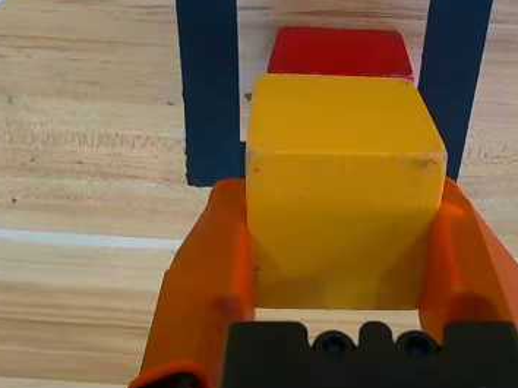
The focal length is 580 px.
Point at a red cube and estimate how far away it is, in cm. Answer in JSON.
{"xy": [340, 54], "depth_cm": 17.1}
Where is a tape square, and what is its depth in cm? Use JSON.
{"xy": [201, 37], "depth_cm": 19.2}
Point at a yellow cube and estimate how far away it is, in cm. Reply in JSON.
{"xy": [343, 182], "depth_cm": 11.7}
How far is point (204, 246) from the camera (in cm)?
11.4
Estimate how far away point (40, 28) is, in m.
0.193
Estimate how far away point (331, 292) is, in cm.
13.1
